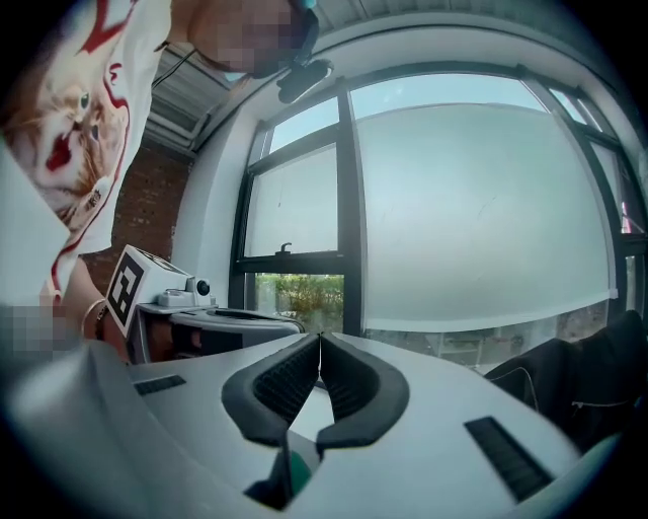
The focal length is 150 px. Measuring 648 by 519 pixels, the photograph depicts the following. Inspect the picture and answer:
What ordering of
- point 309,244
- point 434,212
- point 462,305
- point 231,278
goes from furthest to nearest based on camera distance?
point 231,278 > point 309,244 > point 434,212 > point 462,305

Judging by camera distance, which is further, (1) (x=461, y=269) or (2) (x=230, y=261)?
(2) (x=230, y=261)

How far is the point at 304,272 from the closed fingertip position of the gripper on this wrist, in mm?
720

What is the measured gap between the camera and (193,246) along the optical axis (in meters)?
0.930

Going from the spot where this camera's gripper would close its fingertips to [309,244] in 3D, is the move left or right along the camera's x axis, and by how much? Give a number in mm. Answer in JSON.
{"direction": "left", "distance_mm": 70}

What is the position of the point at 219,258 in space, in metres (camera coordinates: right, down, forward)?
(-0.762, 0.033, 0.995)

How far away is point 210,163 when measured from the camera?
1097 mm

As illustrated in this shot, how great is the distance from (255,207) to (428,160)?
3.960 feet

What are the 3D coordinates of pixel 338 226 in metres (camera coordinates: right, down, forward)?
(0.074, -0.133, 0.716)

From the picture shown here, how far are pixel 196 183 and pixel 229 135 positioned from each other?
0.584m

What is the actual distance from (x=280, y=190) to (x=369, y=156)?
0.627m

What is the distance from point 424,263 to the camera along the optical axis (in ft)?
2.013

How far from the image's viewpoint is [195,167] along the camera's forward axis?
1.403 m

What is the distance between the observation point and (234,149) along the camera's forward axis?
1076 millimetres

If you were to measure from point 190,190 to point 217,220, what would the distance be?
0.853m

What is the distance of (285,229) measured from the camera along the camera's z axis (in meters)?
0.945

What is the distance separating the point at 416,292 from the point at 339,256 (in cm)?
39.0

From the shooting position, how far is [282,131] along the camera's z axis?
1.167m

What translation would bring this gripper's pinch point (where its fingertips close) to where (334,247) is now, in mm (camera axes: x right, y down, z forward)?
(65, -87, 665)

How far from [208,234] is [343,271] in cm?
95.5

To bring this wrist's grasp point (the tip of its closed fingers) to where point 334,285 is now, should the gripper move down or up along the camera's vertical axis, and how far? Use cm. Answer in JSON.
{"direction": "down", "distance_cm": 10.8}

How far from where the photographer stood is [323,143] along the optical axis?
0.892 meters

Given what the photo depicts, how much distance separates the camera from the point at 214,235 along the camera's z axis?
0.965 meters

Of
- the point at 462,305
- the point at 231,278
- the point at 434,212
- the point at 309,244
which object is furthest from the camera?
the point at 231,278

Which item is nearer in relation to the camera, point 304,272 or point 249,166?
point 304,272

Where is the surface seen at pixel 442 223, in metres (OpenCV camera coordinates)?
(0.552, -0.143, 0.592)
